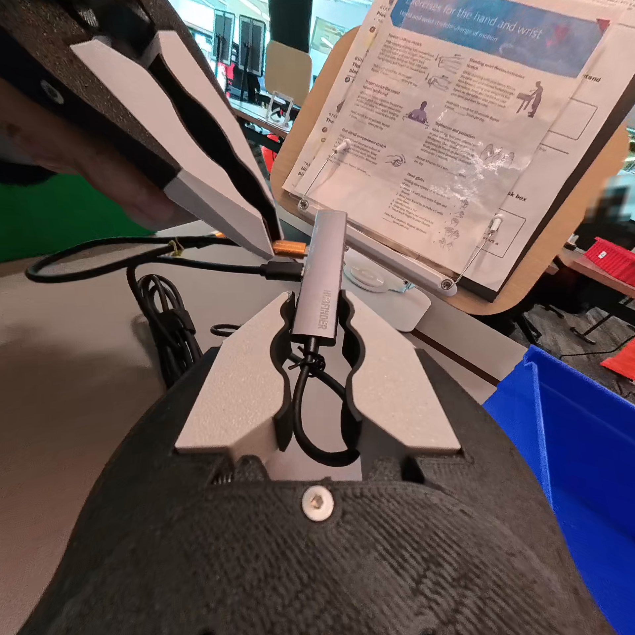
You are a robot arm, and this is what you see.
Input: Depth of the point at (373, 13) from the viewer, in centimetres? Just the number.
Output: 31.4
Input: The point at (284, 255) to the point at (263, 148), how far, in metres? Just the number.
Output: 3.663
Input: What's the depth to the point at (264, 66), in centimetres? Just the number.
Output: 218.0
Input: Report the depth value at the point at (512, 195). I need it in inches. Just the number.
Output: 11.2
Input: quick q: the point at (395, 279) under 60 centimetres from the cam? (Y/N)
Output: Y.
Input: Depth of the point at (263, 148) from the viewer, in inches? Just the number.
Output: 125.2
